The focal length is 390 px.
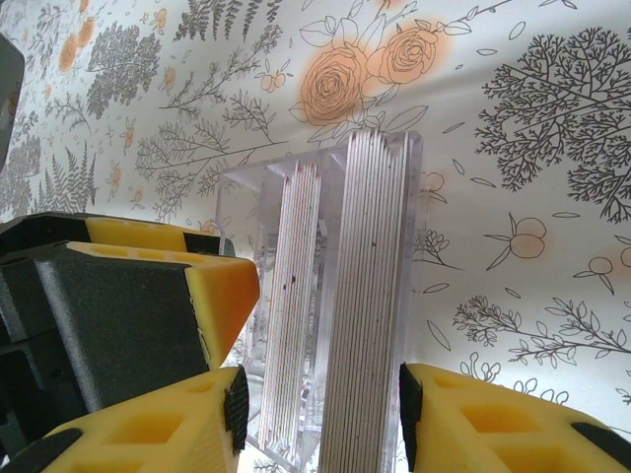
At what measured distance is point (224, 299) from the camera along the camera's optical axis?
12.4 cm

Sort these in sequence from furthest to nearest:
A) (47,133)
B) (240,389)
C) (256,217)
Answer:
1. (47,133)
2. (256,217)
3. (240,389)

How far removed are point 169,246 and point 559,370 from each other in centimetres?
16.2

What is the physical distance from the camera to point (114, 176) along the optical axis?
32.0 cm

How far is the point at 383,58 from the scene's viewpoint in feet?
0.596

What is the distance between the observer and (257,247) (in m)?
0.212

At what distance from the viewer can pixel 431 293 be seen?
6.17 inches

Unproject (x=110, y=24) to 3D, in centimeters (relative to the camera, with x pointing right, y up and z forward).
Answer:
(-19.3, 19.8, 35.5)

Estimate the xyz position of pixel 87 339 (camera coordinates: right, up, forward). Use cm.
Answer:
(-6.1, -2.7, 10.1)

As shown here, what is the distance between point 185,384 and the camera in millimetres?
79

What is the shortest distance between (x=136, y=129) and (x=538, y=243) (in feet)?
0.971

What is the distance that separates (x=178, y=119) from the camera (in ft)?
0.898

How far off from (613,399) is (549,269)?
0.144 ft

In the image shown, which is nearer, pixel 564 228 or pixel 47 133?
pixel 564 228

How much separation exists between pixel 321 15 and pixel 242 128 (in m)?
0.077

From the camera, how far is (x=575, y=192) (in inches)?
5.18

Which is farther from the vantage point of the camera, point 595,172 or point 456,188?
point 456,188
